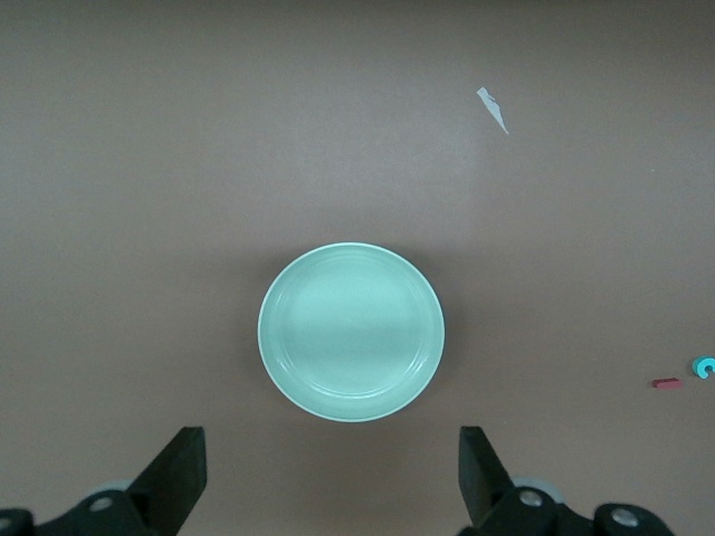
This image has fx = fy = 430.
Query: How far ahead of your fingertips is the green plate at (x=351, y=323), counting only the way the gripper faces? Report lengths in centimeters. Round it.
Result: Approx. 31 centimetres.
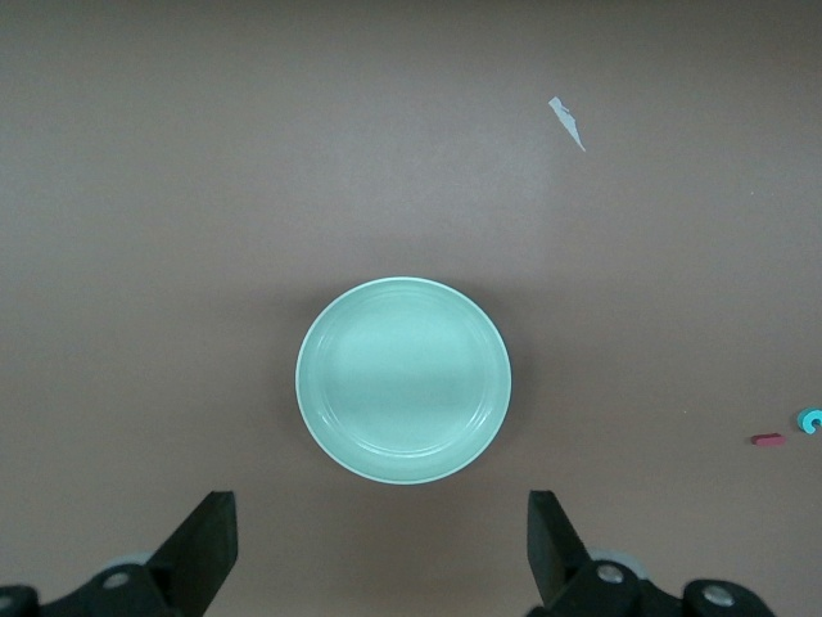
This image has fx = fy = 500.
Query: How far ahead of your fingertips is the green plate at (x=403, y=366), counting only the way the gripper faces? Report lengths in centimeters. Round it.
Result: Approx. 31 centimetres.
